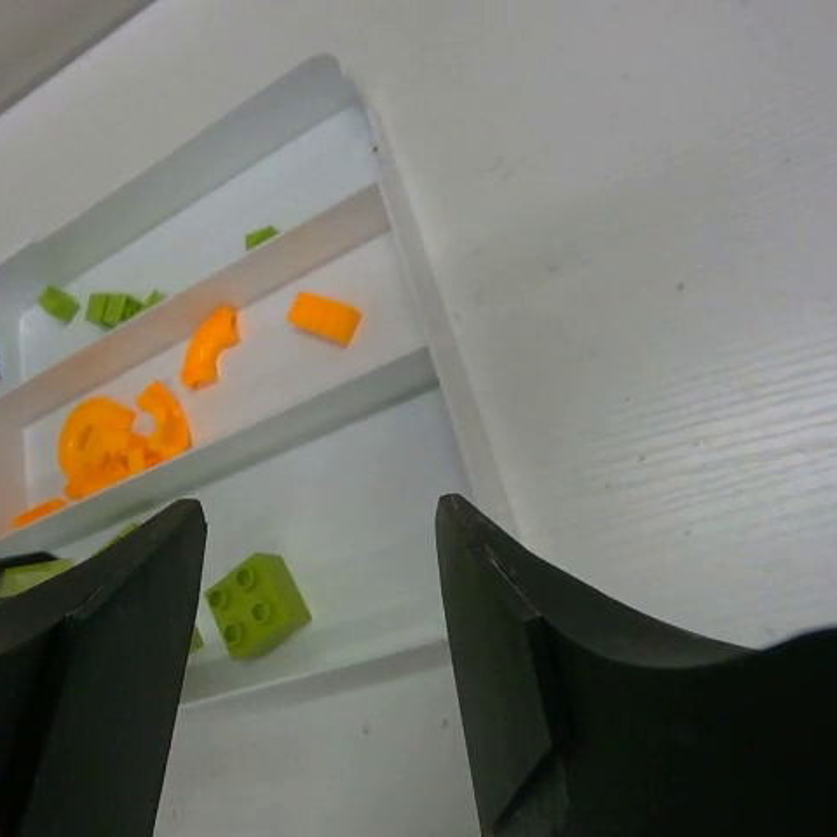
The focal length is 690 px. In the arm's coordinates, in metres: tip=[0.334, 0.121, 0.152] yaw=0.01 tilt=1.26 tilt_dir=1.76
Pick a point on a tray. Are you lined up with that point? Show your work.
Tray: at (396, 208)
Where the gripper would land, going straight down: (505, 574)
Gap right in the picture ≈ -0.022 m
Gap up in the picture ≈ 0.150 m
Picture right, in the arm's axes = (cos(yaw), sin(yaw)) = (cos(0.01), sin(0.01)) = (1.000, 0.010)
Picture up, in the arm's axes = (-sin(yaw), cos(yaw)) = (-0.010, 1.000)
Move = gap right × picture right + gap up × picture up = -0.022 × (1.000, 0.010) + 0.150 × (-0.010, 1.000) = (-0.024, 0.150) m
Target = tip + move = (0.334, 0.121) + (-0.024, 0.150) = (0.310, 0.271) m
Length of the move = √((-0.024)² + 0.150²) = 0.152 m
Lined up (within 0.02 m)? 0.152 ≥ 0.02, so no
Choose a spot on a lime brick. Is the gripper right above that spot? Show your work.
Lime brick: at (258, 605)
Where the gripper would land, going straight down: (505, 574)
Gap right in the picture ≈ -0.094 m
Gap up in the picture ≈ -0.008 m
Picture right, in the arm's axes = (cos(yaw), sin(yaw)) = (cos(0.01), sin(0.01)) = (1.000, 0.010)
Picture up, in the arm's axes = (-sin(yaw), cos(yaw)) = (-0.010, 1.000)
Move = gap right × picture right + gap up × picture up = -0.094 × (1.000, 0.010) + (-0.008) × (-0.010, 1.000) = (-0.094, -0.009) m
Target = tip + move = (0.334, 0.121) + (-0.094, -0.009) = (0.240, 0.112) m
Length of the move = √((-0.094)² + (-0.009)²) = 0.094 m
Lined up (within 0.02 m)? 0.094 ≥ 0.02, so no
